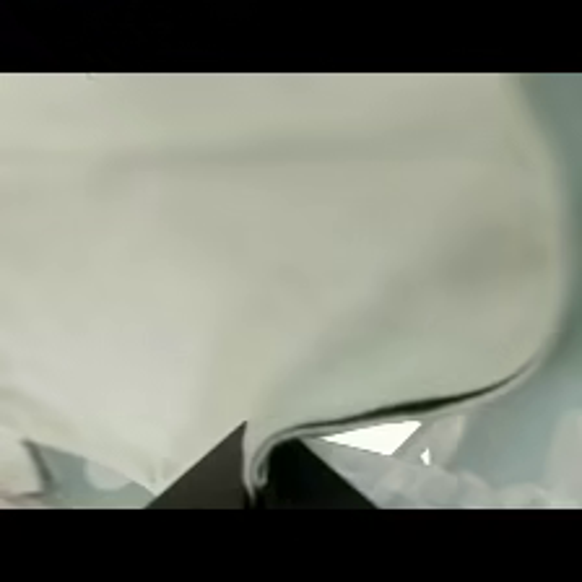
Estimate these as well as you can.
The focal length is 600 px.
[request] Check whether the distance from the camera to the spot at (328, 479) exceeds 4.1 inches.
[reply] Yes.
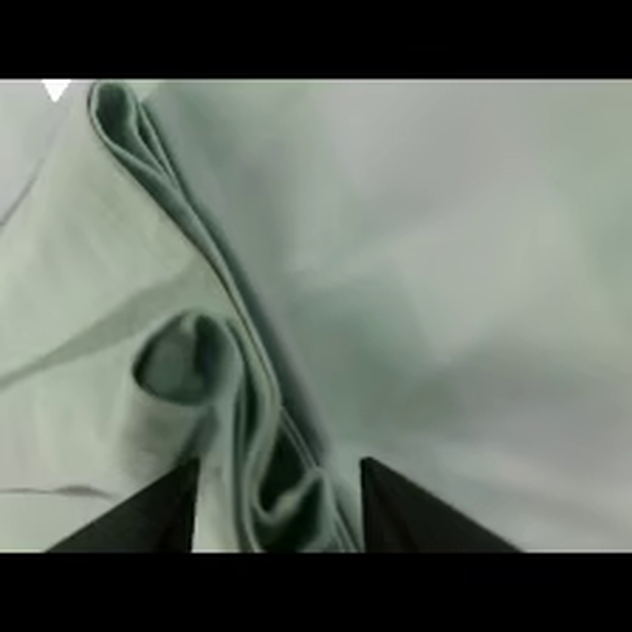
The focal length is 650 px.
[request] Check whether the distance from the camera to the spot at (345, 461) exceeds 10 inches.
[reply] No.
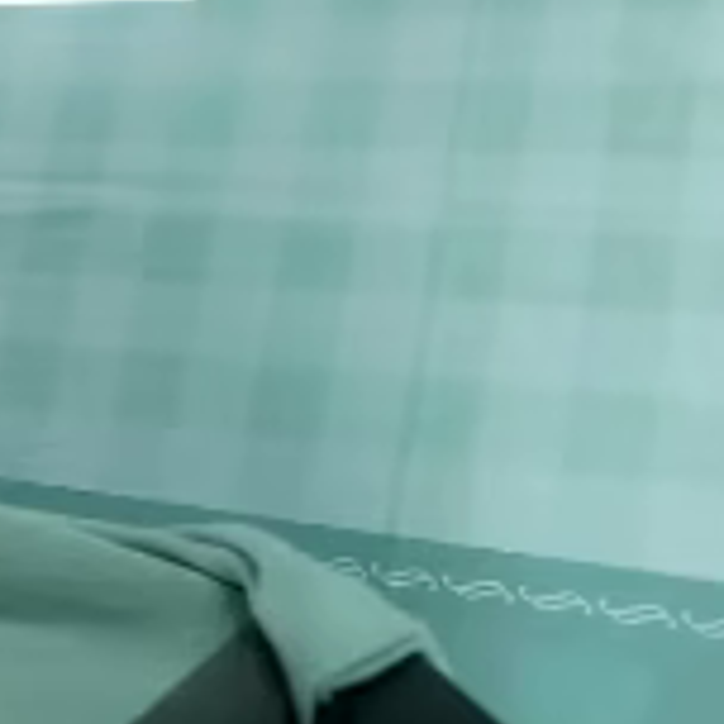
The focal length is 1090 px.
[request] Check whether the distance from the camera to the spot at (59, 297) exceeds 10 inches.
[reply] Yes.
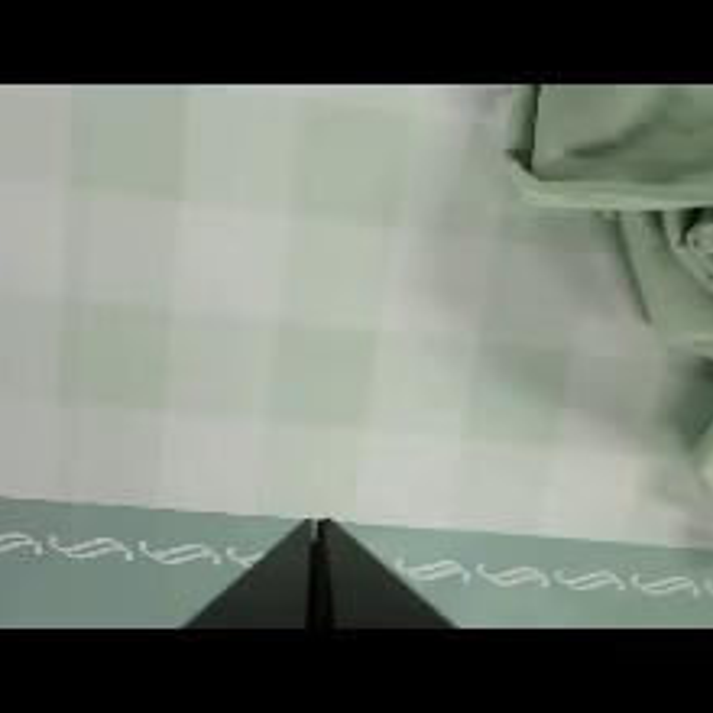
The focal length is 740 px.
[request] Check whether the distance from the camera to the spot at (656, 507) exceeds 18 inches.
[reply] No.
